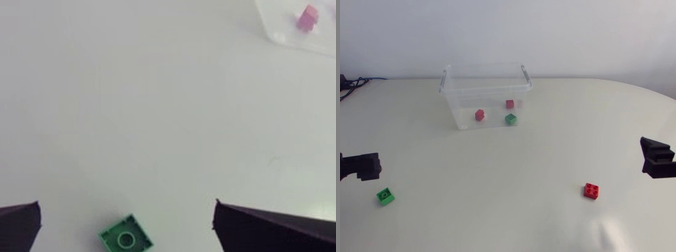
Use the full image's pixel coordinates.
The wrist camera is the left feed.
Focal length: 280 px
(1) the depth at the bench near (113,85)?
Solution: 29cm
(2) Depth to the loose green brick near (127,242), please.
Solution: 22cm
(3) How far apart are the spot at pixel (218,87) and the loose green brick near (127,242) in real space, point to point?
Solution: 19cm
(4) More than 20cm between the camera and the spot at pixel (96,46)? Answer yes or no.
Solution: yes
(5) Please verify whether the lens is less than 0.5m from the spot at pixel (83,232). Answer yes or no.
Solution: yes
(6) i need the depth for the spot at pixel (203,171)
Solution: 26cm
